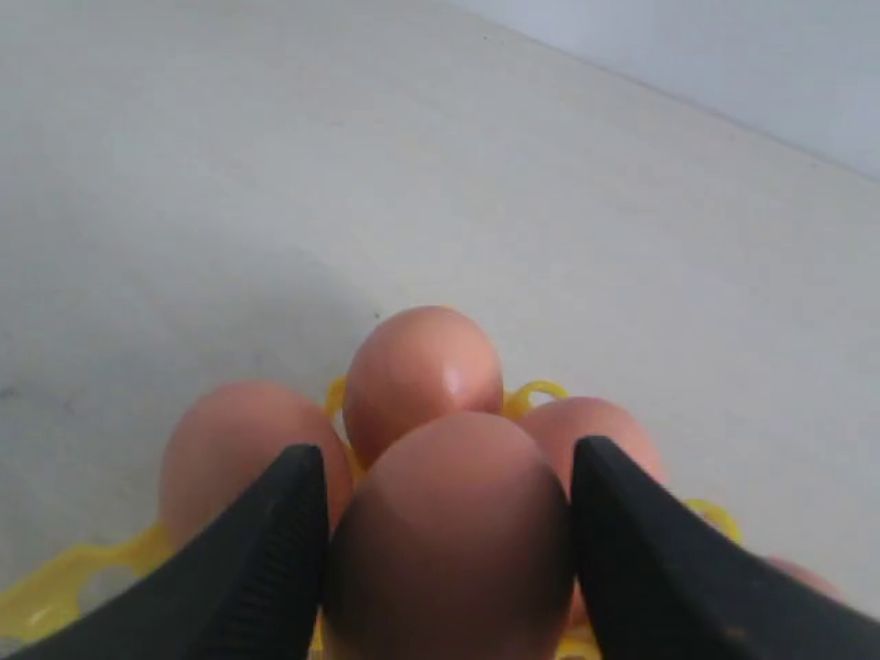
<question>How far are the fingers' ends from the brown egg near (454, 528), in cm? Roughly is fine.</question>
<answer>2 centimetres</answer>
